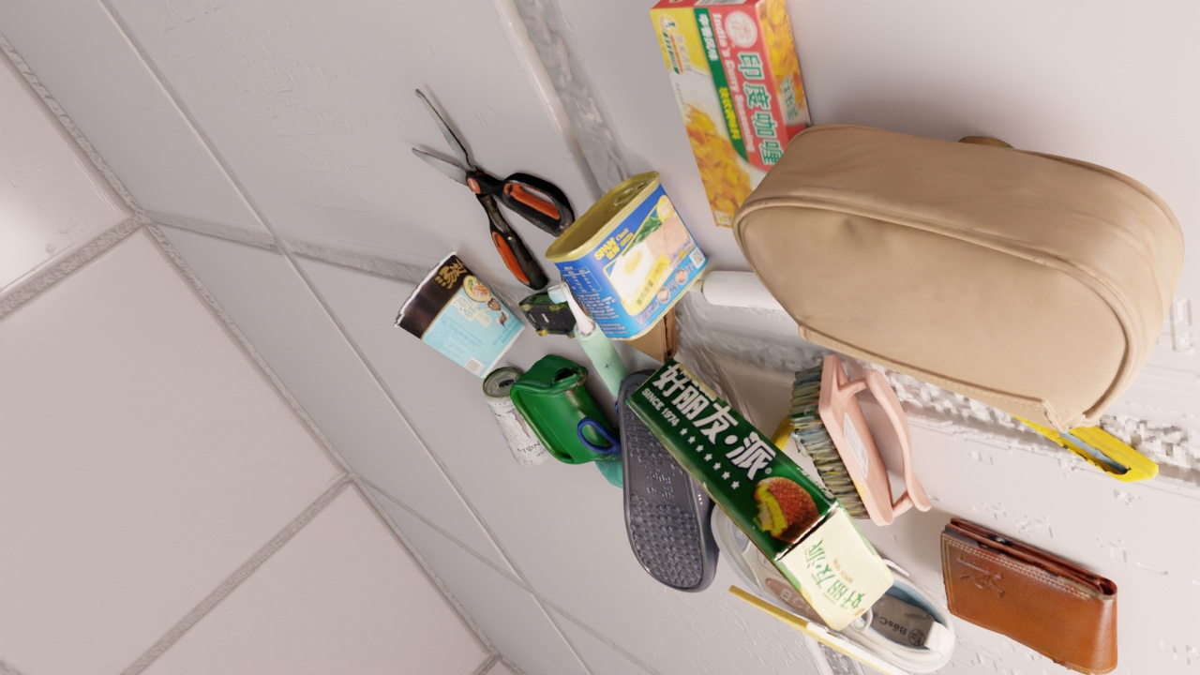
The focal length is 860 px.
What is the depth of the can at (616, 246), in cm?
63.9
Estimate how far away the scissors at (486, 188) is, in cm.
82.0
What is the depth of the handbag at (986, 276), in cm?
44.3
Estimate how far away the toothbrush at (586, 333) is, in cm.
79.9
